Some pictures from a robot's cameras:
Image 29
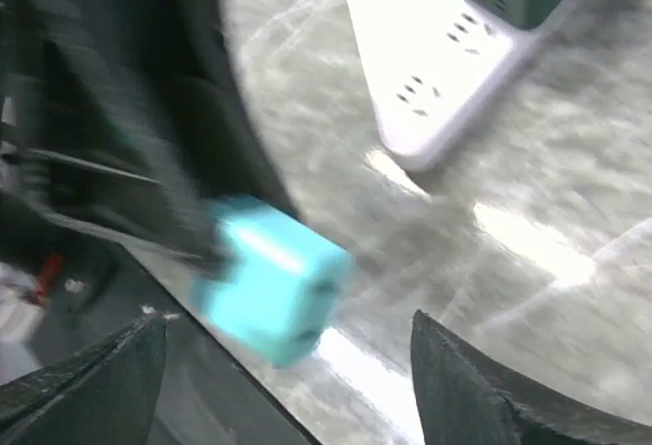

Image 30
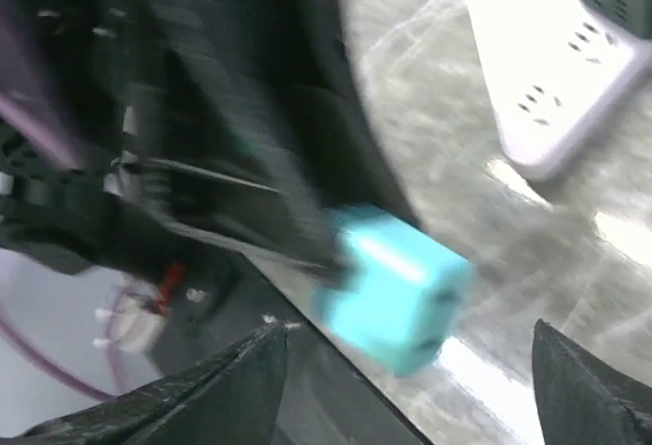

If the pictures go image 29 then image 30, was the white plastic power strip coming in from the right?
No
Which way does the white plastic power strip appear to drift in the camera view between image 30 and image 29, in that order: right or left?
Left
